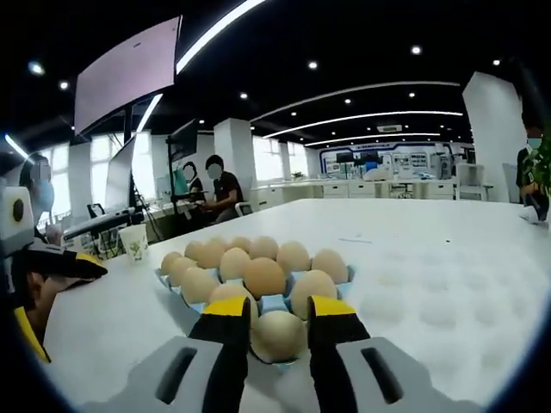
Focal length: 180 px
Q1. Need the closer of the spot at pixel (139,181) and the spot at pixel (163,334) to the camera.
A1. The spot at pixel (163,334).

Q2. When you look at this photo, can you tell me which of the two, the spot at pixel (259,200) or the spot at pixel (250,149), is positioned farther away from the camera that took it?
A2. The spot at pixel (250,149).

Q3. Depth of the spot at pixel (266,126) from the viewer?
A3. 532 centimeters.

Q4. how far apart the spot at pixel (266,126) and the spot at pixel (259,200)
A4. 310 centimeters.

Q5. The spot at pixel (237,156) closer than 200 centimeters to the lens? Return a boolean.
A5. False

